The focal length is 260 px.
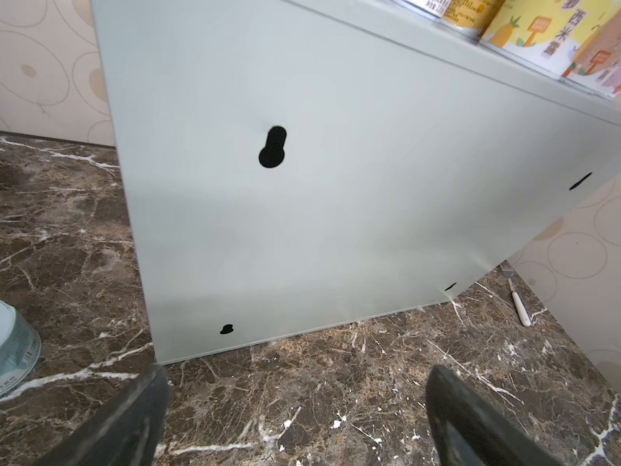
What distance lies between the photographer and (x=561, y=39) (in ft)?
0.691

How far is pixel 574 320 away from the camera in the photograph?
2.161 feet

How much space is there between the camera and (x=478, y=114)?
178 mm

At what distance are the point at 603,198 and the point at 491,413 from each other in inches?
32.77

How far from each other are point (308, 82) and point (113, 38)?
76 mm

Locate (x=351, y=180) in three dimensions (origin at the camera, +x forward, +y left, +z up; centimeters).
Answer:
(18.1, -2.7, 3.3)

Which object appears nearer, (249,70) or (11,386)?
(249,70)

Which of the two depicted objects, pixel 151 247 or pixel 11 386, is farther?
pixel 11 386

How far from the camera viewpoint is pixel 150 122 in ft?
0.359

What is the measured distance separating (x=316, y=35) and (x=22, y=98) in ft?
2.006

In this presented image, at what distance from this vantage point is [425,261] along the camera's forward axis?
339mm

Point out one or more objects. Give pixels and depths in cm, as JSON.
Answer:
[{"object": "yellow tin", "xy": [531, 32], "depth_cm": 21.5}]

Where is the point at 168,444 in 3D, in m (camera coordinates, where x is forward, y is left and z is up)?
(0.259, 0.146, -0.202)

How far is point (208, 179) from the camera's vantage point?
0.140 meters

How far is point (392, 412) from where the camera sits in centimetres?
36.2

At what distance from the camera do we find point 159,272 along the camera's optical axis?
0.591ft

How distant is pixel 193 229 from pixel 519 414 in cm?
55.5

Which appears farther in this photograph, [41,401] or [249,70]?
[41,401]
